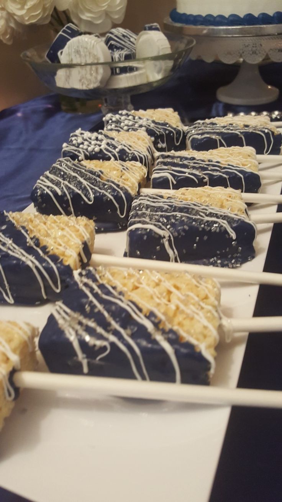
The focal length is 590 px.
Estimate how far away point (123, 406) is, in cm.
38.7
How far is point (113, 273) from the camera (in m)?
0.420
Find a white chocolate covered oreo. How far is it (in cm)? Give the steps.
Position in the image: (84, 55)
Edge pixels: (70, 88), (99, 37)
Size in pixels = √((99 - 70)² + (88 - 37)²) = 59 px
Real size ≈ 6.2 cm
Depth = focal length × real size / size in pixels = 590 × 6.2 / 59 = 62.0 cm
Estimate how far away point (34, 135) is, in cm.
71.1
